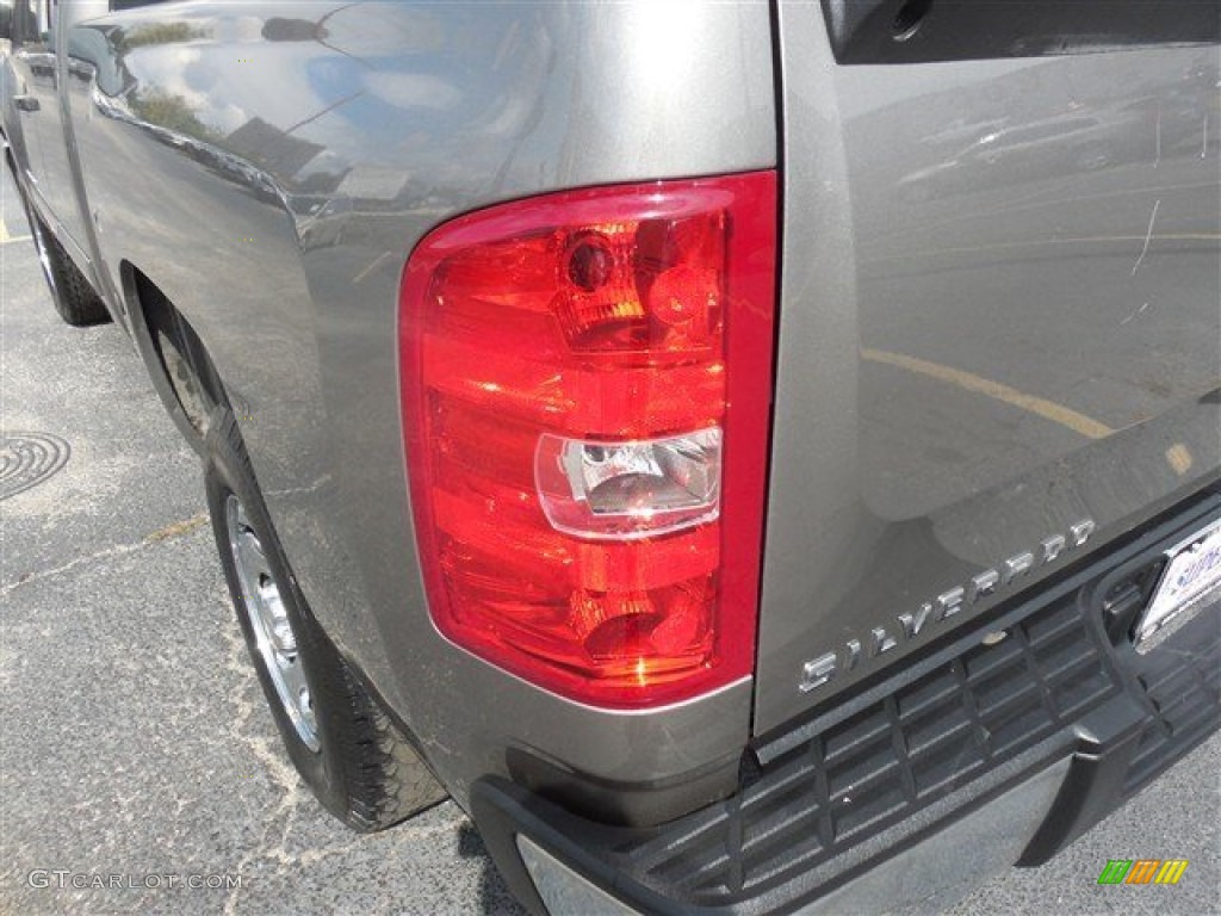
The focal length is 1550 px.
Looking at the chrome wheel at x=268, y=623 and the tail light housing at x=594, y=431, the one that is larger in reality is the tail light housing.
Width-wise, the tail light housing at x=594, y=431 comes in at 34 cm.
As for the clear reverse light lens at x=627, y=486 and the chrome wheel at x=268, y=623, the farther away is the chrome wheel.
